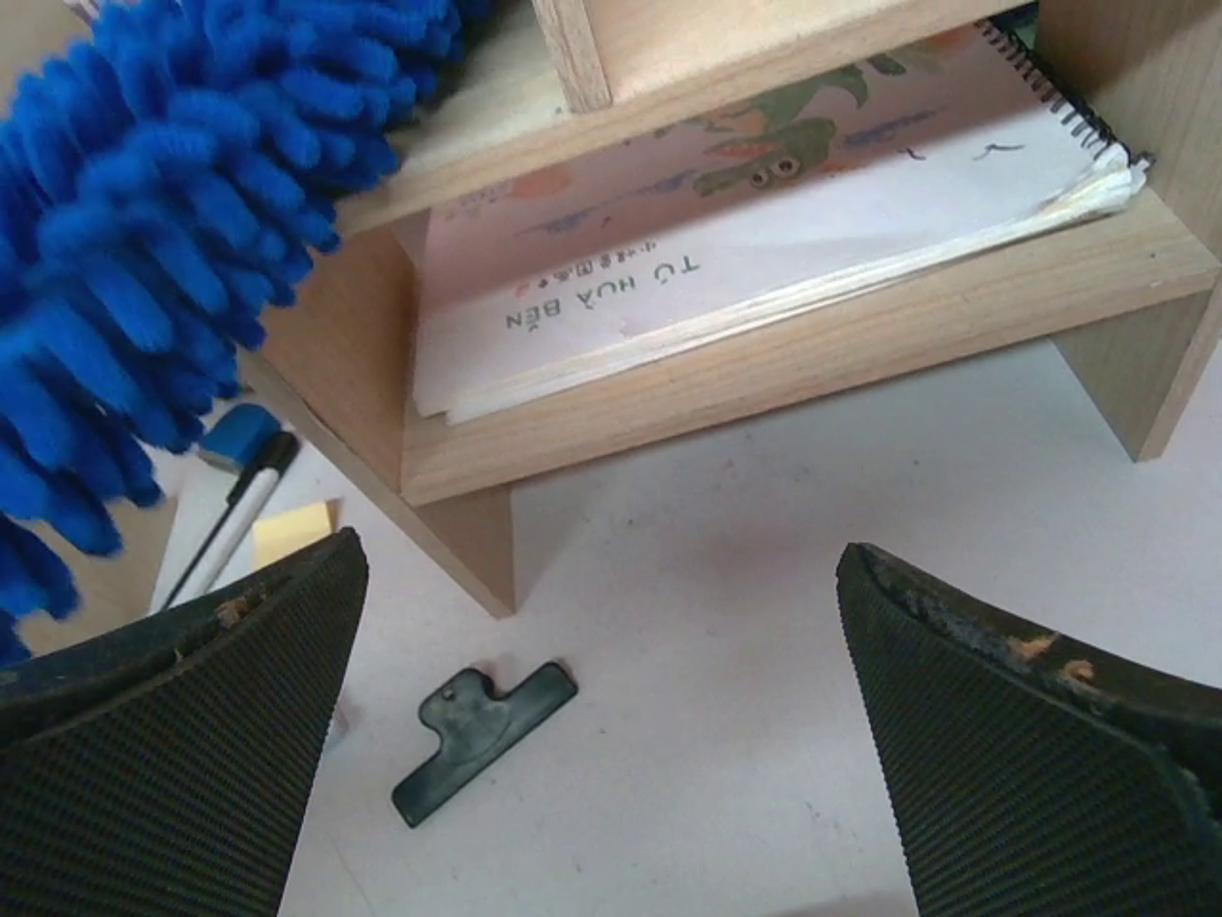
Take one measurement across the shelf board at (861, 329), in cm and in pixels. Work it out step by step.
Physical size ≈ 30.6 cm
Edges: (404, 459), (1192, 236)
Size in the image = √((1192 − 404)² + (459 − 236)²) = 819 px
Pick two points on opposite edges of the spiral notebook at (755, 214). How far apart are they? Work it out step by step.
Physical size ≈ 28.2 cm
Edges: (418, 328), (1078, 105)
Size in the image = √((1078 − 418)² + (328 − 105)²) = 697 px
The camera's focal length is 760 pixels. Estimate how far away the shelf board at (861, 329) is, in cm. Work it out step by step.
Depth = focal length × physical size / size in the image = 760 × 30.6 / 819 = 28.4 cm
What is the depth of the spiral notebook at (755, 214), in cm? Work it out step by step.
Depth = focal length × physical size / size in the image = 760 × 28.2 / 697 = 30.7 cm
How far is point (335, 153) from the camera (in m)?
0.179
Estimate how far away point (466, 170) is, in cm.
19.7
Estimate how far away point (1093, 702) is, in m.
0.074
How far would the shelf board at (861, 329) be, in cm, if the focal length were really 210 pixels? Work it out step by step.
Depth = focal length × physical size / size in the image = 210 × 30.6 / 819 = 7.8 cm
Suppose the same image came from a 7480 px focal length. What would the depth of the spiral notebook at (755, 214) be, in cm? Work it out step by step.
Depth = focal length × physical size / size in the image = 7480 × 28.2 / 697 = 302.6 cm
